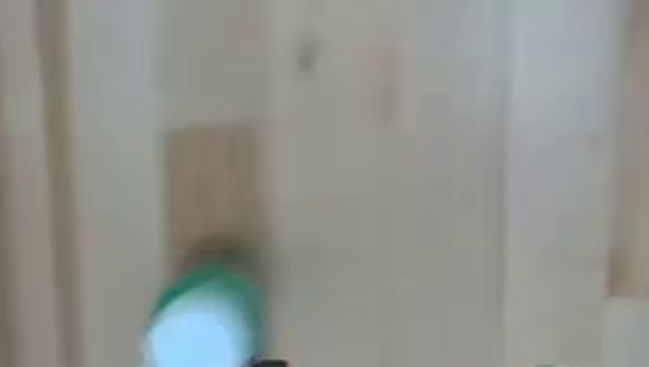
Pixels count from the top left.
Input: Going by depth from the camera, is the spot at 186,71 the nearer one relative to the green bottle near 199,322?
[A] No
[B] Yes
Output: A
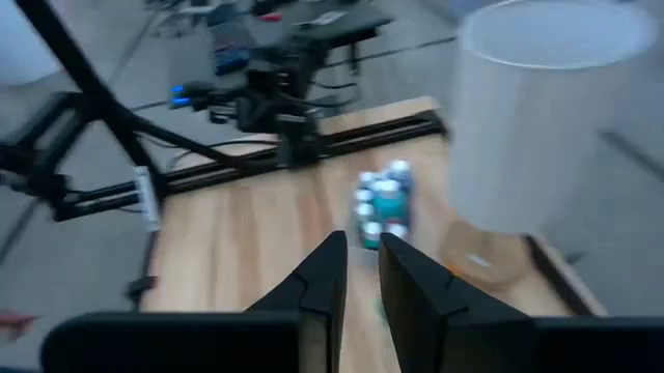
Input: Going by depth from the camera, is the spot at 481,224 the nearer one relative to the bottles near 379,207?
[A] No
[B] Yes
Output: B
